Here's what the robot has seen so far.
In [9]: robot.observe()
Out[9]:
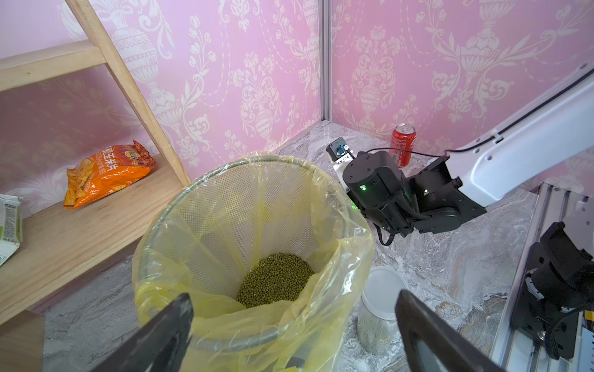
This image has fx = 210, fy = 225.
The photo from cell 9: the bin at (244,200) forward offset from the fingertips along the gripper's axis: 24.1 cm
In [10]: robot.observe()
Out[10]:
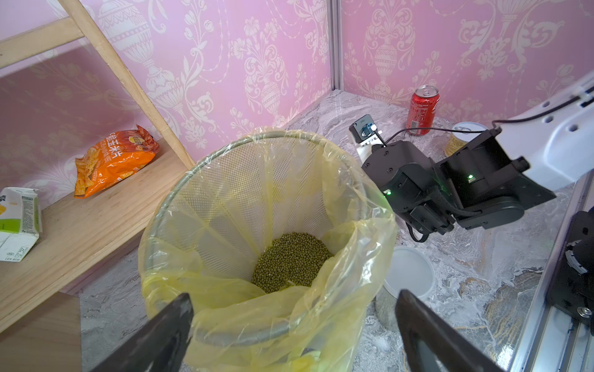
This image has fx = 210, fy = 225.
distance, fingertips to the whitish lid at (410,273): 19.2 cm
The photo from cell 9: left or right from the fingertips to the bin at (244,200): Left
